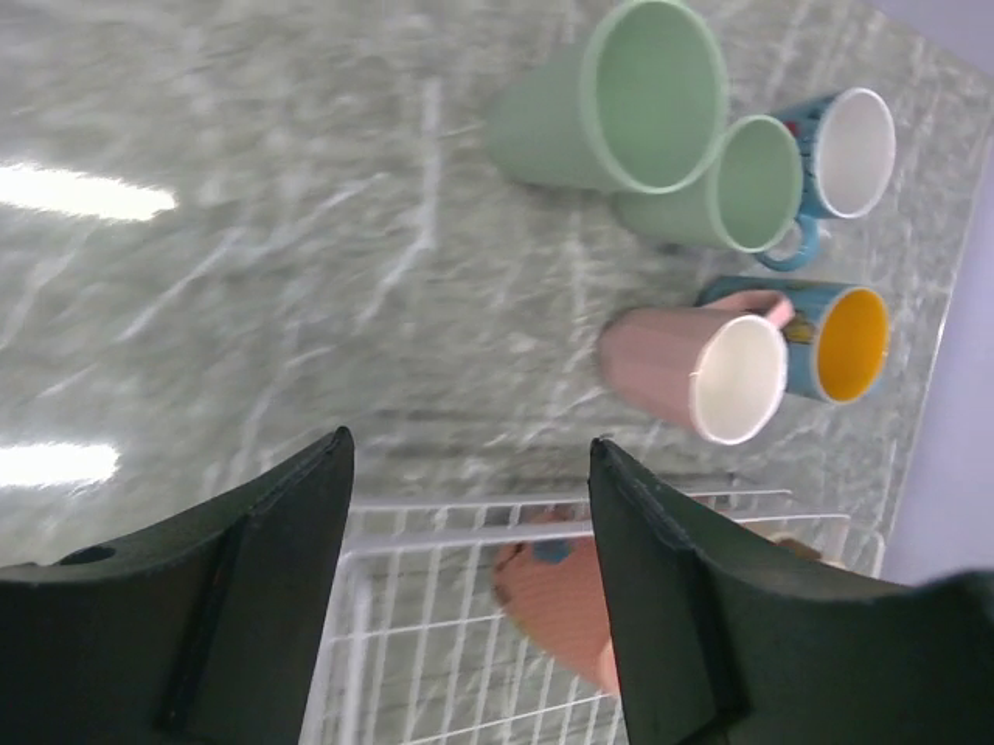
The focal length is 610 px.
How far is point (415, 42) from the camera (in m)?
0.352
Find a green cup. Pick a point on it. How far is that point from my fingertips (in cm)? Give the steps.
Where the fingertips would meet: pixel (470, 448), depth ~ 14.9 cm
Green cup: pixel (623, 112), depth ~ 34.7 cm
Ahead = object depth - fingertip depth = 34.7 - 14.9 = 19.8 cm
Right of the fingertips ~ 8.0 cm
Down from the fingertips ~ -16.9 cm
Straight-line distance = sqrt(ahead**2 + right**2 + down**2) = sqrt(19.8**2 + 8.0**2 + (-16.9)**2) = 27.2 cm
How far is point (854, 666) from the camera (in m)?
0.046
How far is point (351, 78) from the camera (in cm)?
34.0
